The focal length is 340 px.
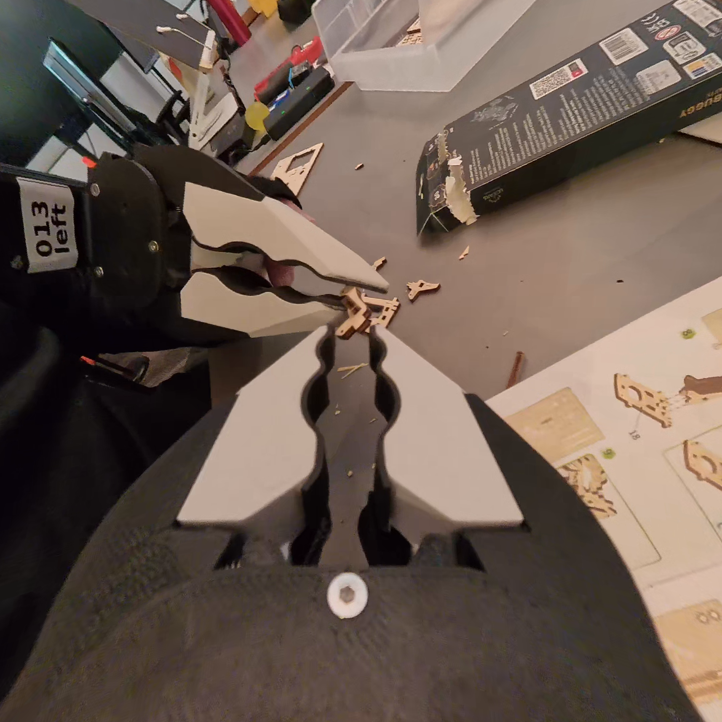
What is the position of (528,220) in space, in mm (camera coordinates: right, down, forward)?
(114, -95, 234)

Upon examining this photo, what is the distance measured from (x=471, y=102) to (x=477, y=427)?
0.370 m

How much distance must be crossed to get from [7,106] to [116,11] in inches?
121.56

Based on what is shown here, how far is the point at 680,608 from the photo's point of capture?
0.402ft

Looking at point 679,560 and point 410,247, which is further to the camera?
point 410,247

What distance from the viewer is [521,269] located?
8.64 inches

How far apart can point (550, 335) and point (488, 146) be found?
150 millimetres

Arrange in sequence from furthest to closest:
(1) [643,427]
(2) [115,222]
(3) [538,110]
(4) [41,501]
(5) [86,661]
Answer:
(3) [538,110]
(4) [41,501]
(2) [115,222]
(1) [643,427]
(5) [86,661]

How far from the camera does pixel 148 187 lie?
0.155 meters

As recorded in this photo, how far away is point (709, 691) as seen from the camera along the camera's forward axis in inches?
4.41

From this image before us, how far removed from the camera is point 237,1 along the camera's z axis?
143.6 cm

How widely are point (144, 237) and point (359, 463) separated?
0.565 feet

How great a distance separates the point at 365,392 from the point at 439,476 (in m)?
0.168

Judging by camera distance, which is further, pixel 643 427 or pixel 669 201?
pixel 669 201

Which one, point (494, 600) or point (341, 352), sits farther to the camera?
point (341, 352)

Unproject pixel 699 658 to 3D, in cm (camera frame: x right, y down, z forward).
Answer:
(11.2, 9.9, 11.6)

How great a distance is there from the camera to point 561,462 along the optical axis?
13.2 cm

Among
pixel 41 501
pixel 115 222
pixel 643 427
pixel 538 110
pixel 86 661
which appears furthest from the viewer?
pixel 538 110

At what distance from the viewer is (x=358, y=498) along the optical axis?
0.675 feet

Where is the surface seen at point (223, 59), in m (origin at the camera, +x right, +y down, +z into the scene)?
(-0.450, -0.987, 1.101)

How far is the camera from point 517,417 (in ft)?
0.450

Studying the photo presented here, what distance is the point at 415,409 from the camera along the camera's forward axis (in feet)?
0.295

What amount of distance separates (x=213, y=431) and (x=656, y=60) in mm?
305
